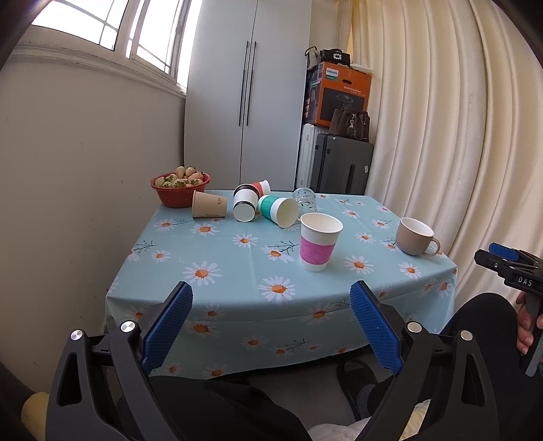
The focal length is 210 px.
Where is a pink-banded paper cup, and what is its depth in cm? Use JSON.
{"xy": [319, 243], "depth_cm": 33.8}
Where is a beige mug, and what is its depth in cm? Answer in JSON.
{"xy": [415, 236], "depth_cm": 41.1}
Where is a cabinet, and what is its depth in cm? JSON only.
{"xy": [251, 95], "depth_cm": 147.6}
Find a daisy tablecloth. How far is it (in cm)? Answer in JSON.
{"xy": [238, 271], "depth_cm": 35.6}
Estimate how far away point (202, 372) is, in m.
0.349
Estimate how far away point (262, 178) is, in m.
1.847
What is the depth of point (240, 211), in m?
0.507
